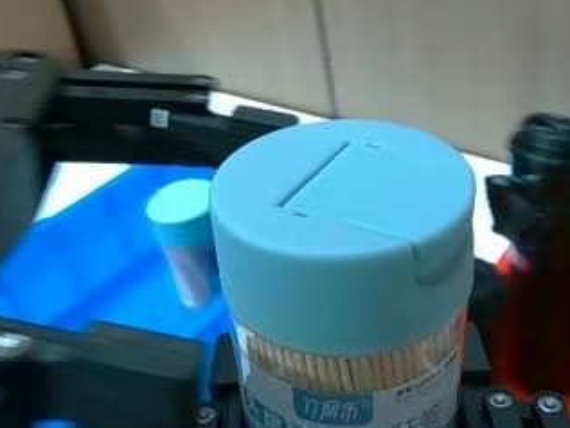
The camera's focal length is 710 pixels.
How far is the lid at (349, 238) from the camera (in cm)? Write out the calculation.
Actual size ≈ 4.1 cm
Edge pixels: (216, 238), (472, 238)
Size in pixels = 472 - 216 = 256 px
Depth = focal length · actual size / size in pixels = 710 · 4.1 / 256 = 11.4 cm
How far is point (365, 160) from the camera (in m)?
0.127
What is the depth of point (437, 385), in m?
0.124
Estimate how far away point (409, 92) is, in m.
0.639
